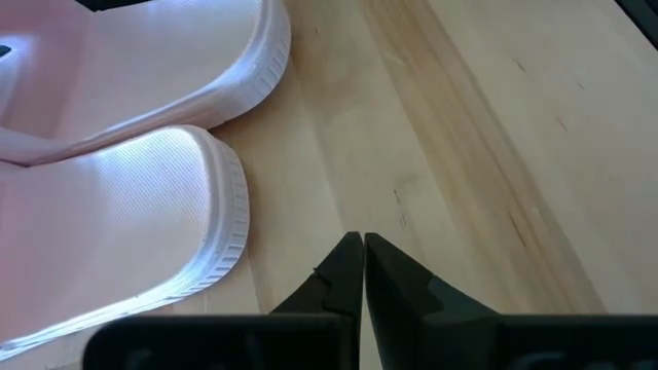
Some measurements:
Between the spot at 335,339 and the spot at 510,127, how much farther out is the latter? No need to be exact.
4 inches
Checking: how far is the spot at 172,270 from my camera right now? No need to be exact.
5 inches
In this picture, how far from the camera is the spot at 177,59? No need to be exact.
7 inches
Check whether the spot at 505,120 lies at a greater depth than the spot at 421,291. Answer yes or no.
yes
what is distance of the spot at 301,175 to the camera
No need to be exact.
6 inches
